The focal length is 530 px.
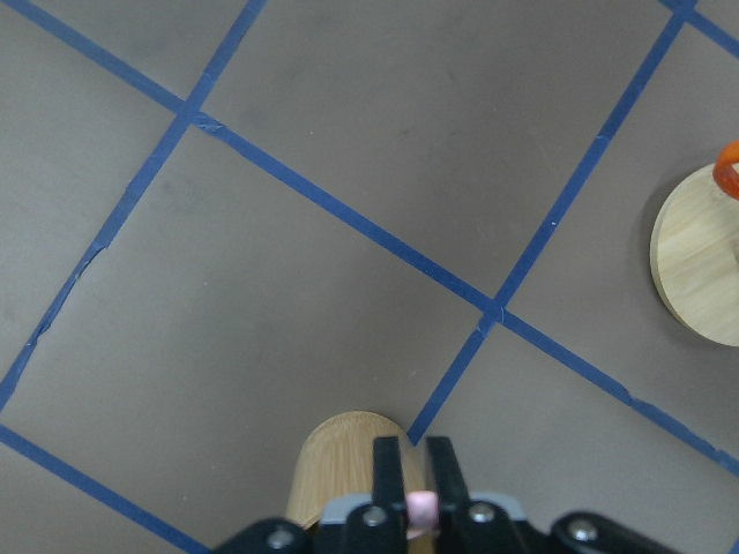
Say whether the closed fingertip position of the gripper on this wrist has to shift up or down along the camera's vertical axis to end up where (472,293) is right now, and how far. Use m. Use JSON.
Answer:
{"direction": "up", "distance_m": 0.047}

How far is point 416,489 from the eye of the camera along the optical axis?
0.862 ft

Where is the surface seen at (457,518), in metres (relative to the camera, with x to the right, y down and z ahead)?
(0.017, 0.052, 0.113)

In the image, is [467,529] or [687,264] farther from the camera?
[687,264]

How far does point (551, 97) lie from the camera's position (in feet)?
1.166

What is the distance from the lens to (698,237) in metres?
0.353

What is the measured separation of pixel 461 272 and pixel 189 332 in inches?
7.20

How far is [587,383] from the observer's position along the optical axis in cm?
36.4

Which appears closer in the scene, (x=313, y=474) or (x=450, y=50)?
(x=313, y=474)

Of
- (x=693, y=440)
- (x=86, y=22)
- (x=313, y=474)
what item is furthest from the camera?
(x=693, y=440)

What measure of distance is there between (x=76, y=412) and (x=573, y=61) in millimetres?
400

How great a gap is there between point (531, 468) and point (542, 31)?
0.963ft

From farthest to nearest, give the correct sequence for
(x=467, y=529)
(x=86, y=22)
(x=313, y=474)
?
(x=86, y=22) → (x=313, y=474) → (x=467, y=529)

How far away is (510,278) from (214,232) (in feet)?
0.651

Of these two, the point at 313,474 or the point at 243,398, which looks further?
the point at 243,398

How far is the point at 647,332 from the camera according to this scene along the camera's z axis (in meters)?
0.365

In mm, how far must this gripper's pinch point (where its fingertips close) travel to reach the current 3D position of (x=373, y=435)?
157

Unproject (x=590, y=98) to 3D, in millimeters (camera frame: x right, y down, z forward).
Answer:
(143, -117, 357)

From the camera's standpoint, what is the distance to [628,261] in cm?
36.2

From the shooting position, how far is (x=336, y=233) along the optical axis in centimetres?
35.1

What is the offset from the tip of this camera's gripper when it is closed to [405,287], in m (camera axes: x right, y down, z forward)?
(0.009, -0.050, 0.195)

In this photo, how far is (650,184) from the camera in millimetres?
361

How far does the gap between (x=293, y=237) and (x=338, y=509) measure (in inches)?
9.53

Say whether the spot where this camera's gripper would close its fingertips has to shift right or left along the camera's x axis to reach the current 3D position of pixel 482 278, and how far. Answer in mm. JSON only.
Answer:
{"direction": "right", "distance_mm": 60}

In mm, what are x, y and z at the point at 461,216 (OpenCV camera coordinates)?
(57, -38, 355)

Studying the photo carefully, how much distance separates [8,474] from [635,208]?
1.480 ft

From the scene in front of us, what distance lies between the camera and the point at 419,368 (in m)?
0.357
